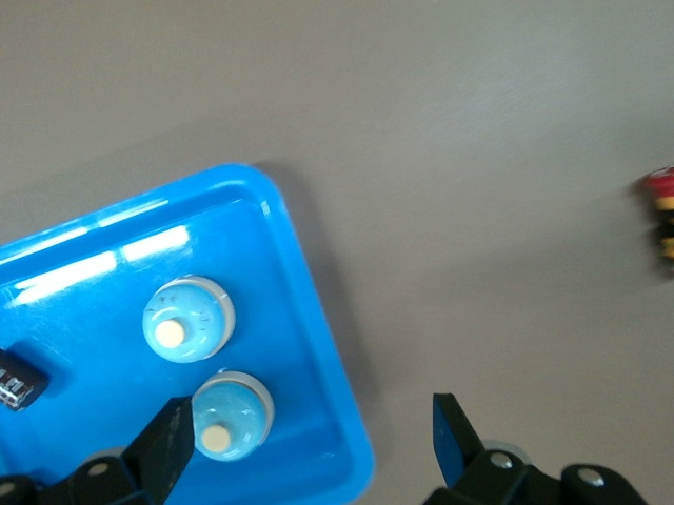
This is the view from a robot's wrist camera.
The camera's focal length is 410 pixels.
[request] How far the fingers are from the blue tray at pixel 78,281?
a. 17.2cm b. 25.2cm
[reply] b
